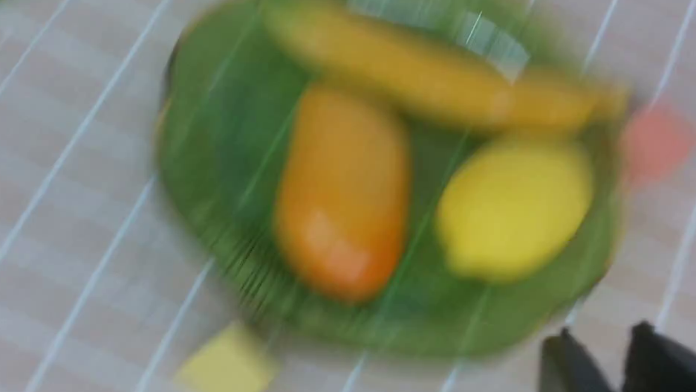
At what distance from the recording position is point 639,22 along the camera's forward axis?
43.8 cm

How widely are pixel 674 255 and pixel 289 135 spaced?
9.19 inches

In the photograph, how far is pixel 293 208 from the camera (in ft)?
1.078

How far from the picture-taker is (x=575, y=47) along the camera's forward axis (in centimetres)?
42.7

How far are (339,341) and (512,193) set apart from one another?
0.111 meters

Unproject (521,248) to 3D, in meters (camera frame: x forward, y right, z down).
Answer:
(0.328, 0.084, 0.026)

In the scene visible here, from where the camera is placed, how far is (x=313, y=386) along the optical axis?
1.158ft

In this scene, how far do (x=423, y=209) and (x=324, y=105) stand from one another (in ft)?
0.281

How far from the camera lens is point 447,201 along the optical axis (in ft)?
1.110

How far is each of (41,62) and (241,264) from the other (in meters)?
0.166

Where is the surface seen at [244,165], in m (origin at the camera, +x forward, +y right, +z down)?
(0.379, -0.058, -0.017)

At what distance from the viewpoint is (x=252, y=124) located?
0.387m

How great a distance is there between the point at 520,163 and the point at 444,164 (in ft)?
0.199

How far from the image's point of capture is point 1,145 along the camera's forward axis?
36.9 cm

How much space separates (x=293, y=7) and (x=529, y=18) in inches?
5.22

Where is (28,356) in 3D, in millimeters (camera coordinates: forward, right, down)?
(344, -164, 83)

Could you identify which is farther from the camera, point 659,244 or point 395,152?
point 659,244

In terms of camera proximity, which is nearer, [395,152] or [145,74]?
[395,152]

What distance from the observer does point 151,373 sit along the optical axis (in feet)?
1.139

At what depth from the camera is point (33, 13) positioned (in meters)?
0.392

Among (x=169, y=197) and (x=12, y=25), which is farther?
(x=12, y=25)
